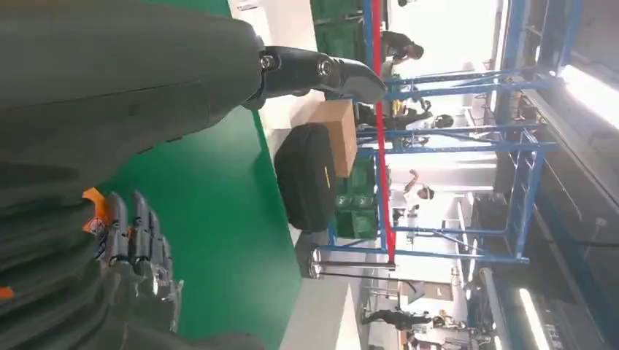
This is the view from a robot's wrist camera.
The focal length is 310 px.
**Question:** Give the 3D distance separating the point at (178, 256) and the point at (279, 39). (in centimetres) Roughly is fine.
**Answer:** Estimated: 63 cm.

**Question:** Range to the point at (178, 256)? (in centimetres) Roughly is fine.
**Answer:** It's about 47 cm away.

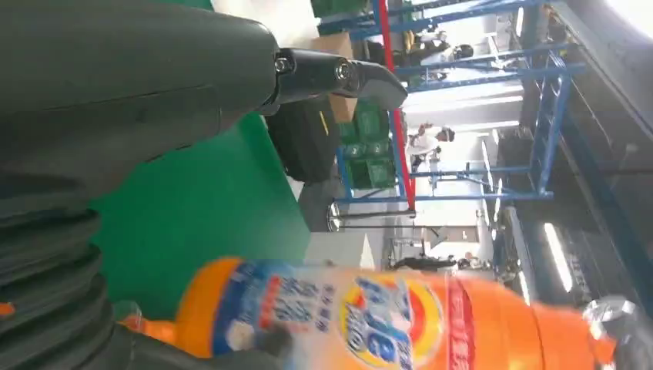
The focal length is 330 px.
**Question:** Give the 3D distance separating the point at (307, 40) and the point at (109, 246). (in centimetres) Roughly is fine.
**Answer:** Estimated: 90 cm.

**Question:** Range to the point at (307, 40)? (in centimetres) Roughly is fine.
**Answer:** It's about 107 cm away.

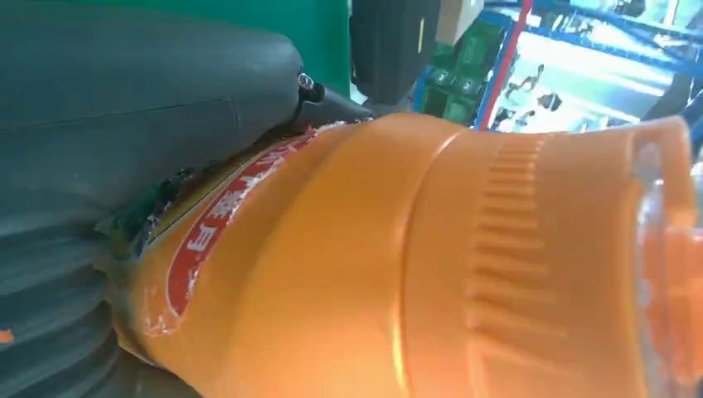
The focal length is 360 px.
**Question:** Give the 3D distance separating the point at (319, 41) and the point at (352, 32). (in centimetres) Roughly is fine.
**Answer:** Estimated: 9 cm.

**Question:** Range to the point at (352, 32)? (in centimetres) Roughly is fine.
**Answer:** It's about 68 cm away.

